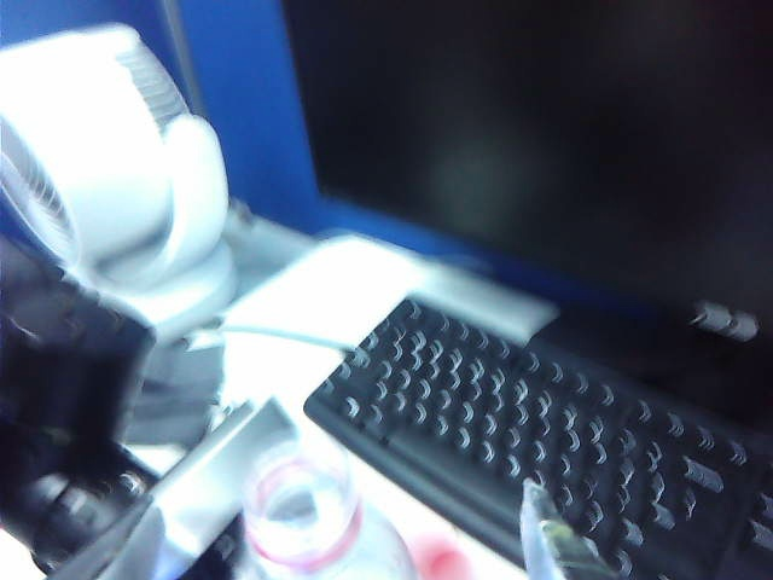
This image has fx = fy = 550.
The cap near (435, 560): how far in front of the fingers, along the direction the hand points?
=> Roughly 0.146 metres
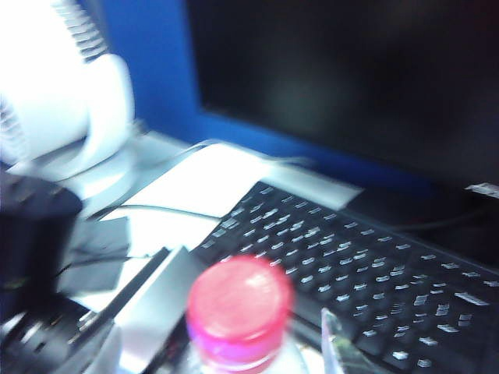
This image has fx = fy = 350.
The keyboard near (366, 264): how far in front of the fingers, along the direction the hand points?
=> Roughly 0.209 metres
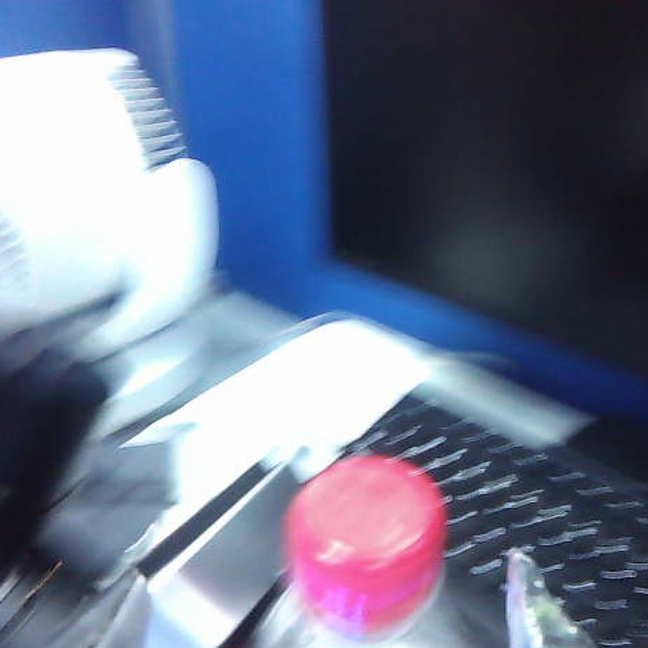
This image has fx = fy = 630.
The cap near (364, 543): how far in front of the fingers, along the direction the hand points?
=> Roughly 0.027 metres
